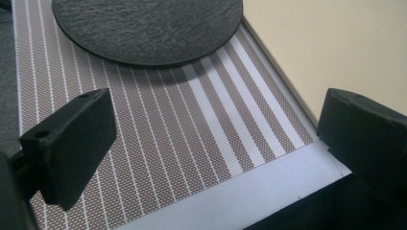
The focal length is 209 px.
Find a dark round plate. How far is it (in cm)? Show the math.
Position in the image: (149, 25)
Opposite edges: (64, 32), (234, 32)
Size in the image = 234 - 64 = 170 px
True size ≈ 16.7 cm
Distance = focal length * true size / size in the image = 209 * 16.7 / 170 = 20.5 cm
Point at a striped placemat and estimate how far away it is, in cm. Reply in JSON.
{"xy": [192, 139], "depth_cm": 18.6}
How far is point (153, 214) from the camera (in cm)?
15.7
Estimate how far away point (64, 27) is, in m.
0.199
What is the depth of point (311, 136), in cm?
20.1
